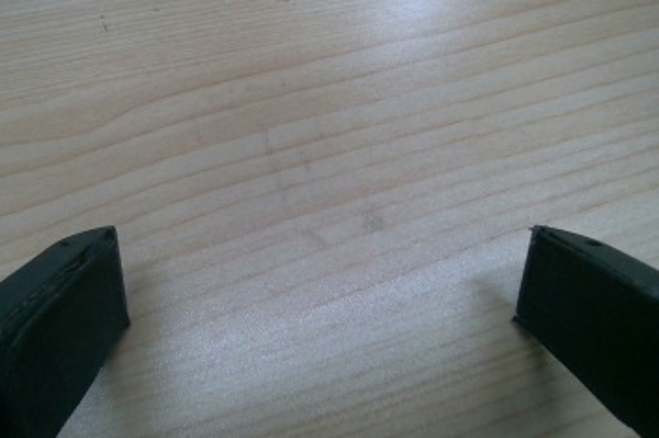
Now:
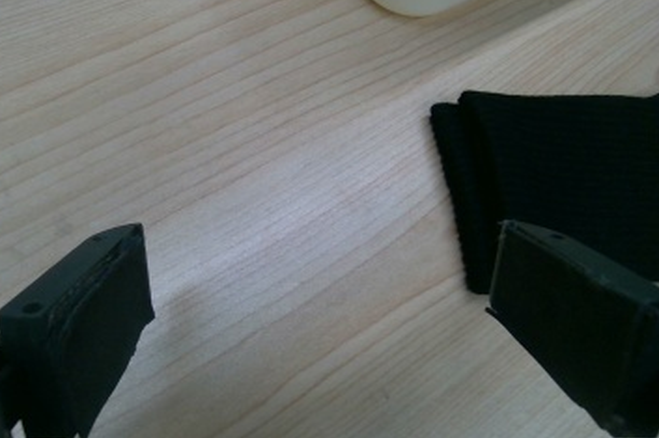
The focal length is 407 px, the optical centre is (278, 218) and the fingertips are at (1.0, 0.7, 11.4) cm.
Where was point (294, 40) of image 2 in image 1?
[648, 54]
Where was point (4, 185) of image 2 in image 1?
[305, 157]
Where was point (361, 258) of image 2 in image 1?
out of view
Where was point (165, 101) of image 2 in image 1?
[491, 99]
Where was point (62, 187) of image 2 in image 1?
[372, 173]
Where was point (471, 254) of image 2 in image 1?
out of view
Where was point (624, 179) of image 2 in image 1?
out of view
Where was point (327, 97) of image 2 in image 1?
out of view
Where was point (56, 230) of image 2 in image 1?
[365, 222]
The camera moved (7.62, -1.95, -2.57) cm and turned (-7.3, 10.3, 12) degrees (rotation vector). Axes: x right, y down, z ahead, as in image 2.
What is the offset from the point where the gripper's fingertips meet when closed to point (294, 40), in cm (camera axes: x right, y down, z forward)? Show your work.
Match in image 1: (648, 54)
Lens distortion: small
With the camera's turn undone = (648, 54) rotated by (7.3, -10.3, -12) degrees = (509, -47)
Shift in x = 509 - 294 = 215 px
Pixels from centre = 509 - 278 = 231 px
Depth = (focal length * move right - pixels from centre * move ahead) / shift = (407 * 7.62 - 231 * (-2.57)) / 215 = (3101.34 - (-593.67)) / 215 = 3695.01 / 215 = 17.2 cm
Right of the camera = (x - centre x) * depth / focal length = (294 - 278) * 17.2 / 407 = 0.7 cm
Down from the camera = (y - centre y) * depth / focal length = (40 - 218) * 17.2 / 407 = -7.5 cm
From the fingertips = (right, down, depth) - fingertips = (0.7, -7.5, 17.2) - (1.0, 0.7, 11.4) = (-0.3, -8.2, 5.8) cm
Would the fingertips close on that exact spot? no
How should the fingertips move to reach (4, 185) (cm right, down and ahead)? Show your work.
Match in image 1: (305, 157)
Lens distortion: small
With the camera's turn undone = (305, 157) rotated by (7.3, -10.3, -12) degrees = (212, 106)
Shift in x = 212 - 4 = 208 px
Pixels from centre = 212 - 278 = -66 px
Depth = (focal length * move right - pixels from centre * move ahead) / shift = (407 * 7.62 - (-66) * (-2.57)) / 208 = (3101.34 - 169.62) / 208 = 2931.72 / 208 = 14.1 cm
Right of the camera = (x - centre x) * depth / focal length = (4 - 278) * 14.1 / 407 = -9.5 cm
Down from the camera = (y - centre y) * depth / focal length = (185 - 218) * 14.1 / 407 = -1.1 cm
From the fingertips = (right, down, depth) - fingertips = (-9.5, -1.1, 14.1) - (1.0, 0.7, 11.4) = (-10.5, -1.8, 2.7) cm
Would the fingertips close on that exact spot? no
